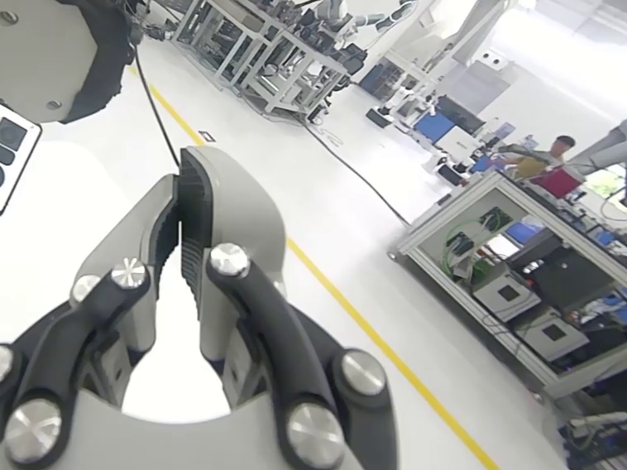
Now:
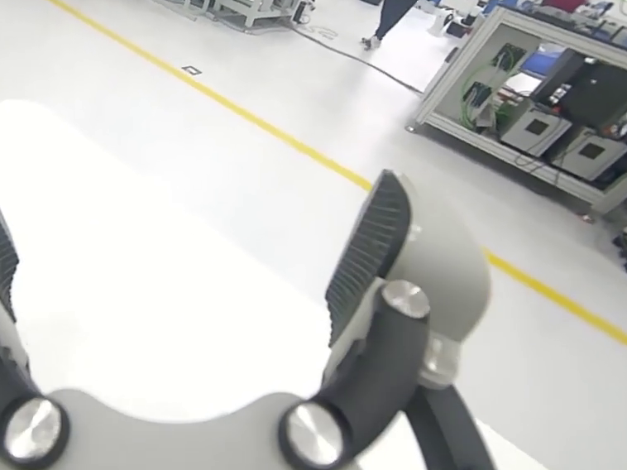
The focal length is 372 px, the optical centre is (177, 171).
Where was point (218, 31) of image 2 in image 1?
[239, 107]
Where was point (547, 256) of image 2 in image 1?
[496, 427]
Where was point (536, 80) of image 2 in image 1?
[514, 247]
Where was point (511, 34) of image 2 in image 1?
[502, 200]
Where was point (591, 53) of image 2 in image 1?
[567, 239]
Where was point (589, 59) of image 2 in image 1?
[564, 244]
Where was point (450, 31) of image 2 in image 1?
[441, 171]
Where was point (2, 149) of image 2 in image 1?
[50, 196]
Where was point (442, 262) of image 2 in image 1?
moved
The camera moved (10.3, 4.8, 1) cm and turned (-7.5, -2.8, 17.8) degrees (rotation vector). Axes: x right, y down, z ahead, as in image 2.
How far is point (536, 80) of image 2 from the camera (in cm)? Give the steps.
In image 1: (514, 247)
Lens distortion: small
Corrected for the turn = (514, 247) rotated by (7.5, 2.8, -17.8) degrees = (549, 87)
Shift in x = 549 - 536 = 13 px
Pixels from centre = 549 - 177 = 372 px
Depth = (focal length * move right - pixels from centre * move ahead) / shift = (372 * 10.3 - 372 * 1) / 13 = (3831.6 - 372) / 13 = 3459.6 / 13 = 266.1 cm
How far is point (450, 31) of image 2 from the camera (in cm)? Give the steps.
In image 1: (441, 171)
Lens distortion: small
Corrected for the turn = (441, 171) rotated by (7.5, 2.8, -17.8) degrees = (454, 33)
Shift in x = 454 - 450 = 4 px, too small to triangulate
Estimated depth ≈ 527.2 cm
